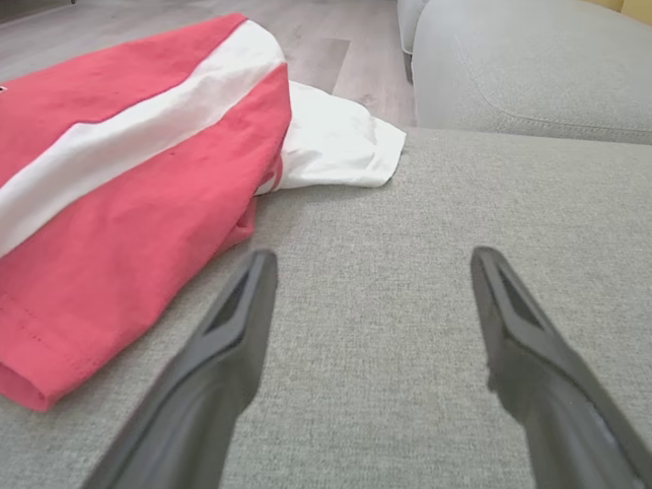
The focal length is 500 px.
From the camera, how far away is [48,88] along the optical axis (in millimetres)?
245

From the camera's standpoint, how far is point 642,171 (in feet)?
1.128

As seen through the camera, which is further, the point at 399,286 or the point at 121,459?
the point at 399,286

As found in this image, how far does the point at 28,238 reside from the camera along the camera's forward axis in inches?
7.98

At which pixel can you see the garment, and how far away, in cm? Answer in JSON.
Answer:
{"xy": [27, 191], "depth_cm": 20.1}

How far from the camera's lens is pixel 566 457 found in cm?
6.4

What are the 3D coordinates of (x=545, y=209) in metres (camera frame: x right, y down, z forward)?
(0.133, -0.021, 0.289)

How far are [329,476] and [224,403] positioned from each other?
0.327 feet

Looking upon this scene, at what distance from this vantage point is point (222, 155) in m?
0.253

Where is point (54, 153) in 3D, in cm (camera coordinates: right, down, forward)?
(-11.1, -3.7, 21.1)

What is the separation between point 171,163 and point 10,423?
12.4 centimetres

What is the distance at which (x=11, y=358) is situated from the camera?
0.590 ft

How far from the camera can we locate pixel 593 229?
0.269 metres

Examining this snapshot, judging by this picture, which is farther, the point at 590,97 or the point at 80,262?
the point at 590,97

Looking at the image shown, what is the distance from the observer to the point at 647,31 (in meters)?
0.959

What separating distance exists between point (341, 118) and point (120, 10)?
106.99 inches

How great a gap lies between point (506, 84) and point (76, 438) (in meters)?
0.639
